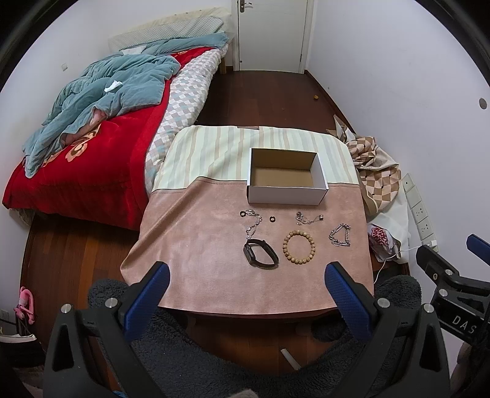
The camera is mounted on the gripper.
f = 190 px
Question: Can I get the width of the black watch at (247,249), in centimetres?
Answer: Something like 7 centimetres.

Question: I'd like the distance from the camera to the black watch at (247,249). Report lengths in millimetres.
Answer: Maybe 375 millimetres.

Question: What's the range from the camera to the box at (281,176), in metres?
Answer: Roughly 0.49 metres from the viewpoint.

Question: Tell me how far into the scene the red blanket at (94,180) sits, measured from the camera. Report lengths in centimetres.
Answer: 47 centimetres, roughly.

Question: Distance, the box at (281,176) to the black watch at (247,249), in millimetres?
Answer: Close to 223 millimetres.

